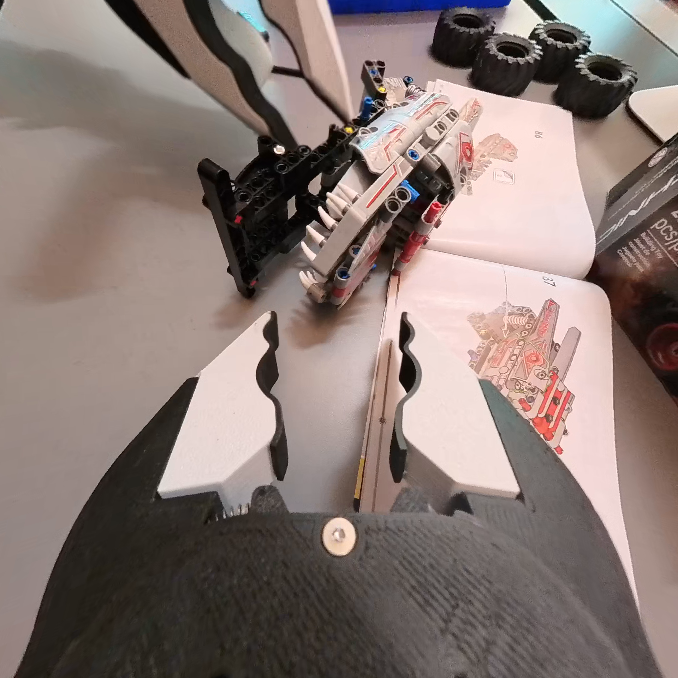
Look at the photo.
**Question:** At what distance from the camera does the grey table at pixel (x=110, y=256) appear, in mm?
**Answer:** 186 mm.

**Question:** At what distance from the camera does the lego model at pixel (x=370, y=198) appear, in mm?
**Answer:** 117 mm.

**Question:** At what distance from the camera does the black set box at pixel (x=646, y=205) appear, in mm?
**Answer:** 163 mm.

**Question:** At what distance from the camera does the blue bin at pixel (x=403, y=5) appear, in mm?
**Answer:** 318 mm.

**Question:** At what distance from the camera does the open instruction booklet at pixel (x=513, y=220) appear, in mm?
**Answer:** 205 mm.

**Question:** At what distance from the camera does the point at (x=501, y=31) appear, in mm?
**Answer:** 315 mm.

